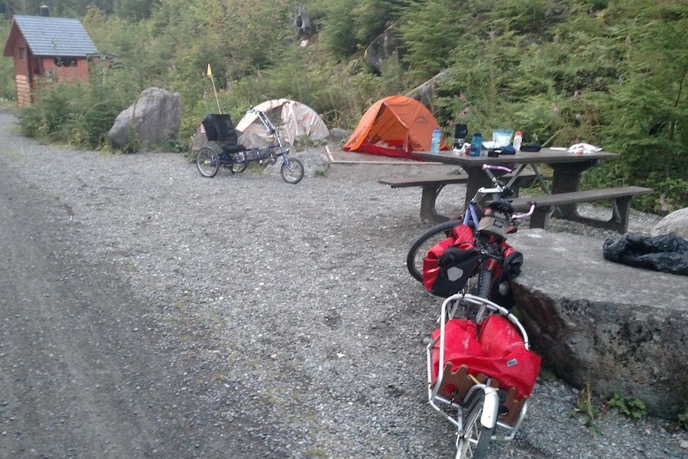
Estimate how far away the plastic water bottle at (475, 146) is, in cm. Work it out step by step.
Edge pixels: (478, 132), (474, 156)
Actual size: about 26.0 cm
Size in the image = sqrt((478 - 474)^2 + (156 - 132)^2) = 24 px
Focal length: about 660 px
Distance = focal length * actual size / size in the image = 660 * 26.0 / 24 = 715.0 cm
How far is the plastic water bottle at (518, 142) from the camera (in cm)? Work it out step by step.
Edge pixels: (520, 130), (515, 151)
Actual size: about 24.9 cm
Size in the image = sqrt((520 - 515)^2 + (151 - 130)^2) = 22 px
Distance = focal length * actual size / size in the image = 660 * 24.9 / 22 = 747.0 cm
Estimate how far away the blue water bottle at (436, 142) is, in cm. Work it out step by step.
Edge pixels: (437, 128), (434, 153)
Actual size: about 28.2 cm
Size in the image = sqrt((437 - 434)^2 + (153 - 128)^2) = 25 px
Distance = focal length * actual size / size in the image = 660 * 28.2 / 25 = 744.5 cm
